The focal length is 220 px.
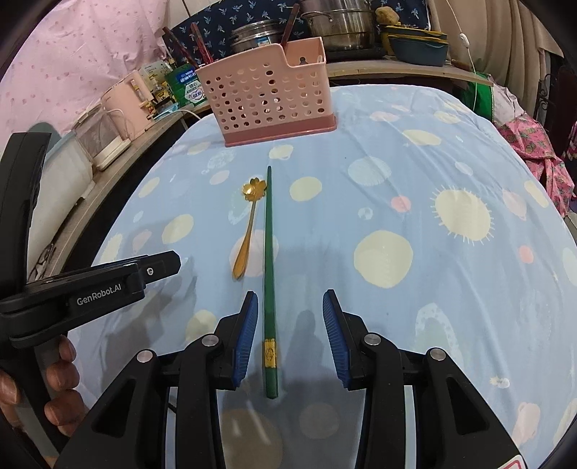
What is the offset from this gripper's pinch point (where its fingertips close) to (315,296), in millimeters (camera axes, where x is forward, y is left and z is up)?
(24, -16, -1)

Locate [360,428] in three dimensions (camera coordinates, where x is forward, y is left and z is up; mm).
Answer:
(92, -41, -108)

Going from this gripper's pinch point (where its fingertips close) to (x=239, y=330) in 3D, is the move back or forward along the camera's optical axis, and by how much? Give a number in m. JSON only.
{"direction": "back", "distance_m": 0.043}

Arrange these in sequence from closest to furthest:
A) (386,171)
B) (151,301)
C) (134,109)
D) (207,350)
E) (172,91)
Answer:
(207,350)
(151,301)
(386,171)
(134,109)
(172,91)

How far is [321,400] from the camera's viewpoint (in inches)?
4.29

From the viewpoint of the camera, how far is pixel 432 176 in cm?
18.9

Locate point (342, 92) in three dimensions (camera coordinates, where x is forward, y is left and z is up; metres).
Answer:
(0.402, -0.115, 0.329)

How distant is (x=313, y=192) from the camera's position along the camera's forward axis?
0.216 meters

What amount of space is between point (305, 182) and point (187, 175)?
20.5 cm

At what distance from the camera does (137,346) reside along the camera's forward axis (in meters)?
0.158

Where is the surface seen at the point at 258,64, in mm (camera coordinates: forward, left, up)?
(224, 42, 234)

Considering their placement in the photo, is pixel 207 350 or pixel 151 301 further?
pixel 151 301

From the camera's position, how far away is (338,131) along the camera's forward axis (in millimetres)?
281

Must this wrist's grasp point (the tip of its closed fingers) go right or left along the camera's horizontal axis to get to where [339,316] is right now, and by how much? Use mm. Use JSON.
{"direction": "right", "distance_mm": 21}

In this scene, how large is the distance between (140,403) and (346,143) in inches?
11.85

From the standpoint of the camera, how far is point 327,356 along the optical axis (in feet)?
0.412

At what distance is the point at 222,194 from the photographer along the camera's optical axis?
256 mm

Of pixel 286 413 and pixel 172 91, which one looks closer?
pixel 286 413

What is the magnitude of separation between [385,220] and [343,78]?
23.54 inches

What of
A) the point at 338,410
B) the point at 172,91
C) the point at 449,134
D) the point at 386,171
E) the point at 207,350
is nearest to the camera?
the point at 207,350

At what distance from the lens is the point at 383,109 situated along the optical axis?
309mm

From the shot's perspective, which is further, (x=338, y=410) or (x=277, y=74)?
(x=277, y=74)

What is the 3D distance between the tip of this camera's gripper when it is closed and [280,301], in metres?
0.029

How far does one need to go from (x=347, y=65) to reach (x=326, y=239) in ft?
2.348

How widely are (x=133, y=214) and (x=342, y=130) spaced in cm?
35.4

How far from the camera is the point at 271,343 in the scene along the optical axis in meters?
0.136

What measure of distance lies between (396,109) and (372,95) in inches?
3.94
